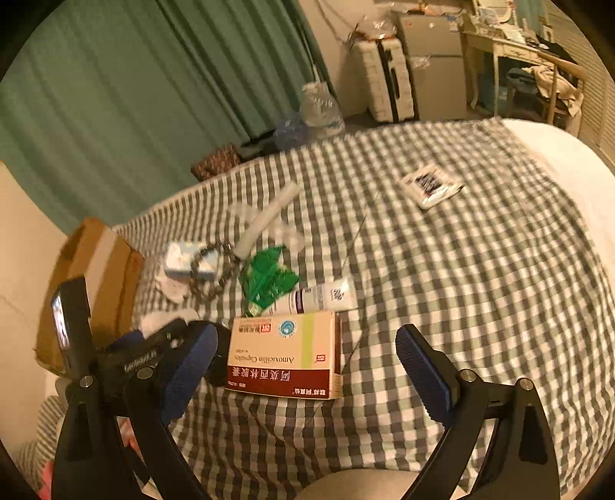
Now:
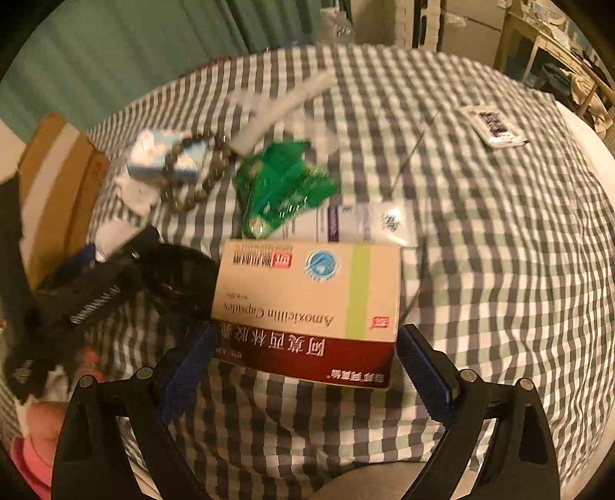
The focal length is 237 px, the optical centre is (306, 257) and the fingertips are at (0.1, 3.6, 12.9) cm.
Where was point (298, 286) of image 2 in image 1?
[274, 342]
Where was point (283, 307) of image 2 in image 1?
[266, 355]
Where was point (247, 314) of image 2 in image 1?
[247, 360]
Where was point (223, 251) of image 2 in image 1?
[233, 325]
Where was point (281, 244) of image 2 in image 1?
[264, 318]
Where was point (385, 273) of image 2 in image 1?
[322, 328]
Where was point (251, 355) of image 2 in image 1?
[250, 384]
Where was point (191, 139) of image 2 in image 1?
[207, 249]
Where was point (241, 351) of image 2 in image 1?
[245, 382]
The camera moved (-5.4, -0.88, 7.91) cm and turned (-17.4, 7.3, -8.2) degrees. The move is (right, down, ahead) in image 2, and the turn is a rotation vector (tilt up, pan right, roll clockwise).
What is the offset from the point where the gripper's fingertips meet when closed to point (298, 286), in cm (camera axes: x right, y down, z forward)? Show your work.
Same point in image 1: (274, 342)
Lens distortion: small
Without the rotation = (274, 342) rotated by (17.4, -7.3, 8.2) degrees = (239, 261)
Parallax in x = 239 - 298 = -59 px
Pixels from centre = 239 - 306 = -67 px
Depth = (focal length * move right - pixels from centre * move ahead) / parallax = (237 * (-5.4) - (-67) * 7.91) / (-59) = (-1279.8 - (-529.97)) / (-59) = -749.83 / (-59) = 12.7 cm
Right of the camera = (x - centre x) * depth / focal length = (298 - 306) * 12.7 / 237 = -0.4 cm
Down from the camera = (y - centre y) * depth / focal length = (286 - 257) * 12.7 / 237 = 1.6 cm
From the fingertips = (right, down, depth) - fingertips = (-0.4, 1.6, 12.7) - (0.1, 3.6, 12.9) = (-0.5, -2.0, -0.2) cm
If I closed now, would that point be between the fingertips? no
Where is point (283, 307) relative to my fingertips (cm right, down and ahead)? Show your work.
Same point in image 1: (266, 355)
Lens distortion: too large to triangulate
Depth by eye: about 11.9 cm
Right of the camera = (x - centre x) * depth / focal length = (283 - 306) * 11.9 / 237 = -1.2 cm
Down from the camera = (y - centre y) * depth / focal length = (307 - 257) * 11.9 / 237 = 2.5 cm
From the fingertips = (right, down, depth) - fingertips = (-1.2, 2.5, 11.9) - (0.1, 3.6, 12.9) = (-1.3, -1.1, -1.0) cm
If I closed now, would that point be between the fingertips? maybe
